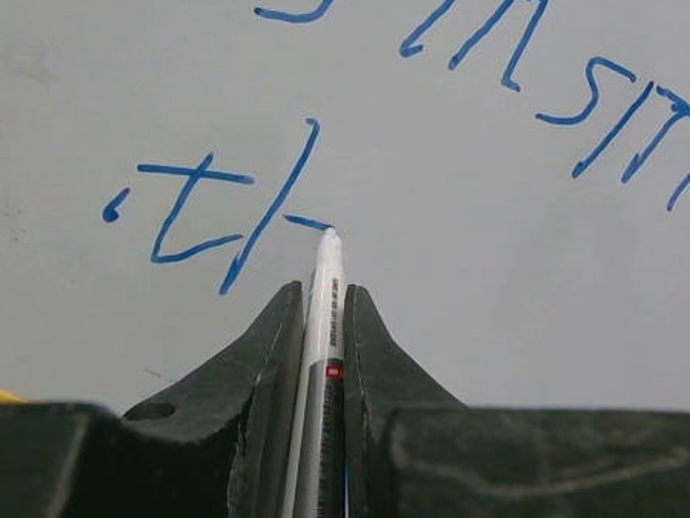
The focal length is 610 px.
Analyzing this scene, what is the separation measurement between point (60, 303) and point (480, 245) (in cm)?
14.0

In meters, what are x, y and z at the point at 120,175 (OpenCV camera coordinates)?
(-0.070, -0.026, 0.188)

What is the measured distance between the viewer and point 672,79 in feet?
0.71

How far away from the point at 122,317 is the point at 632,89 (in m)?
0.19

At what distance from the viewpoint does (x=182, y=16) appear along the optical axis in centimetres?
18.4

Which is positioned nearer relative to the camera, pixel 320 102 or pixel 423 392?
pixel 423 392

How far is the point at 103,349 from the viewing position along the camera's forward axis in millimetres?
196

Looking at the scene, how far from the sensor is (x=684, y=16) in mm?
213

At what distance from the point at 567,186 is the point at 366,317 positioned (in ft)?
0.41

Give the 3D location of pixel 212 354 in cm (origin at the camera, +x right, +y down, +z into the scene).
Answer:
(-4.4, 3.1, 20.3)

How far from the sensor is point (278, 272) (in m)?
0.20

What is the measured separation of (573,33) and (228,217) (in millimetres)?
135

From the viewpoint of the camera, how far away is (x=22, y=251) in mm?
187

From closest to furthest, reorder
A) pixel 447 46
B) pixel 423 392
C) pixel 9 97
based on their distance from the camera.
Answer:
pixel 423 392
pixel 9 97
pixel 447 46

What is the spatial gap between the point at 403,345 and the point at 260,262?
58mm

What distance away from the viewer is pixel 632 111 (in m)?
0.21

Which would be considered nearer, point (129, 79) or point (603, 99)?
point (129, 79)

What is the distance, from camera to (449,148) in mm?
205

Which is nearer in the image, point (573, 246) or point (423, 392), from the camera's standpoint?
point (423, 392)

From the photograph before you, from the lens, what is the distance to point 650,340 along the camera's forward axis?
0.757 ft

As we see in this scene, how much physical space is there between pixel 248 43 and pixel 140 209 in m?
0.06

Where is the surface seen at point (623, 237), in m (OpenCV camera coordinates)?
(0.103, -0.008, 0.222)

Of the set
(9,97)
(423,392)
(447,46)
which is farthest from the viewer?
(447,46)
